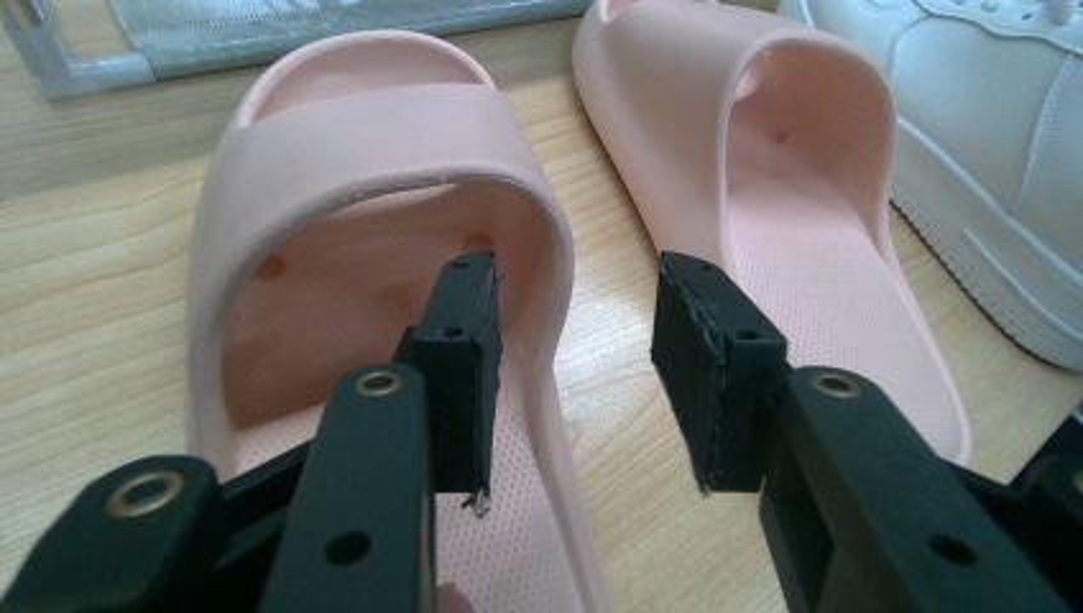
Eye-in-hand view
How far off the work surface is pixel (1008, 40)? 3.0 in
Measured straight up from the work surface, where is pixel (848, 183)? 1.3 in
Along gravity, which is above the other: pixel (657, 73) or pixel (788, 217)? pixel (657, 73)
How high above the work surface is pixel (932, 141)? 1.4 in
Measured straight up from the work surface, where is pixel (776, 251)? 1.1 in
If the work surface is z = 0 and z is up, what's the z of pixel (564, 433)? 0.0 in
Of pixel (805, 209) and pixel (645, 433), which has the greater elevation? pixel (805, 209)
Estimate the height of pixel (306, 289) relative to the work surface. 0.6 in
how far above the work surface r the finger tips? 3.2 in
